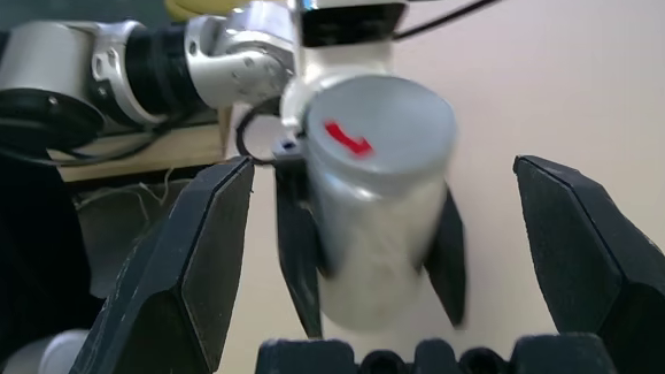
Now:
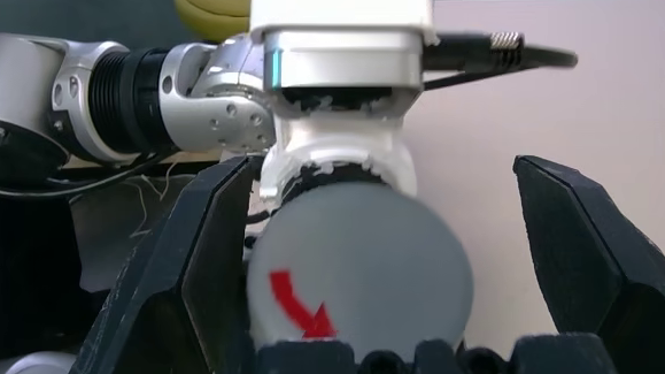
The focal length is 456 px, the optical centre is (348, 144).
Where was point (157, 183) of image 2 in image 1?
[157, 189]
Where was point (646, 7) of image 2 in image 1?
out of view
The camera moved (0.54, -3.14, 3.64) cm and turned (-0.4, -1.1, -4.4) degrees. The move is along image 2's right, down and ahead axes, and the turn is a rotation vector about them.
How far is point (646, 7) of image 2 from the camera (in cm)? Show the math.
Match in image 1: out of view, so can't triangulate
Depth by eye ≈ 67.4 cm
